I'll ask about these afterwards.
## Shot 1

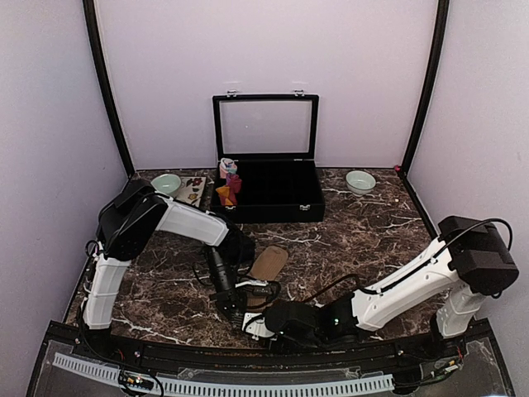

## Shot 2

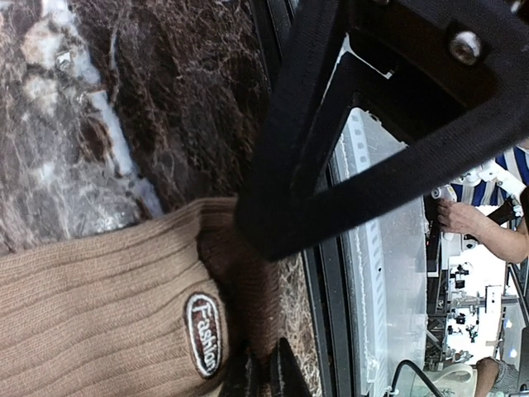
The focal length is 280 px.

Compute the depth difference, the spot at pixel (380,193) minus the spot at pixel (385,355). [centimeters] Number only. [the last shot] -18.7
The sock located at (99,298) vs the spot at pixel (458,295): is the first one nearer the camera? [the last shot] Yep
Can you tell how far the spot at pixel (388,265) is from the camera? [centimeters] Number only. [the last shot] 25.1
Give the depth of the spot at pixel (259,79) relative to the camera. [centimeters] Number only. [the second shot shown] 12.0
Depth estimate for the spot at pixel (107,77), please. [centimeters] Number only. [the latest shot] 6.6
